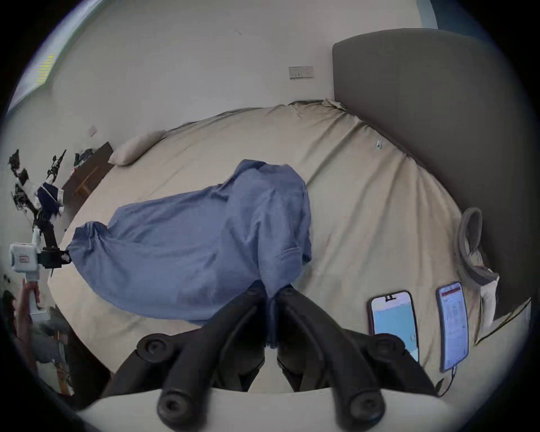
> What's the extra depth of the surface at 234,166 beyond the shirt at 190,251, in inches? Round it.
About 8 inches.
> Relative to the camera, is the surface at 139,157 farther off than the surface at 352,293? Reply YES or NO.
YES.
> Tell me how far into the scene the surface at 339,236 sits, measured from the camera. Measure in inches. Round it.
About 10 inches.
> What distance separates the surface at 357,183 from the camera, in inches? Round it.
About 13 inches.
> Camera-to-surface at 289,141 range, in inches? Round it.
About 21 inches.
